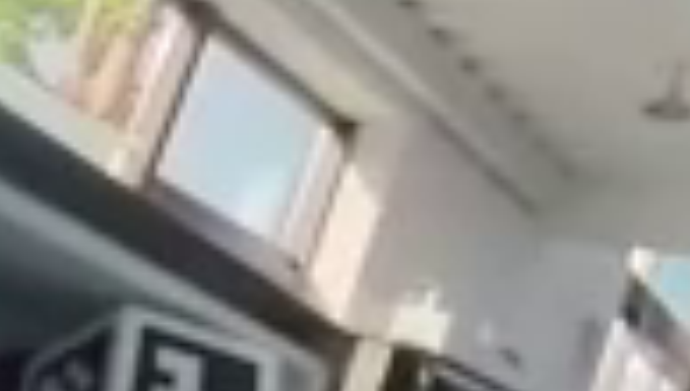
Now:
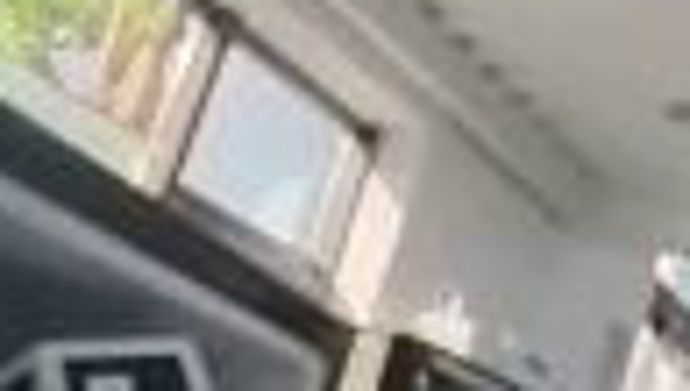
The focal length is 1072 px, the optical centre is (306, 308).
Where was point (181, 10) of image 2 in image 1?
[158, 1]
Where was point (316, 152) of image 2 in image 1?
[294, 144]
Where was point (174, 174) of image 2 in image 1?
[151, 166]
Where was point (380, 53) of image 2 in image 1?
[358, 46]
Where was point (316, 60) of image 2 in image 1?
[294, 53]
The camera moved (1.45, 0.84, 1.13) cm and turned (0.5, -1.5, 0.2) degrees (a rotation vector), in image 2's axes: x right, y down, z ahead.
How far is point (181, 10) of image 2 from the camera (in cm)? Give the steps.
Match in image 1: (158, 1)
Lens distortion: too large to triangulate
Estimated depth: about 348.7 cm
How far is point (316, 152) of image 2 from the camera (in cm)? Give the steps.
Match in image 1: (294, 144)
Lens distortion: small
With the camera's turn undone = (294, 144) rotated by (-0.5, 1.5, -0.2) degrees = (322, 154)
Parallax in x = 322 - 316 = 6 px, too small to triangulate
Estimated depth: about 405.6 cm
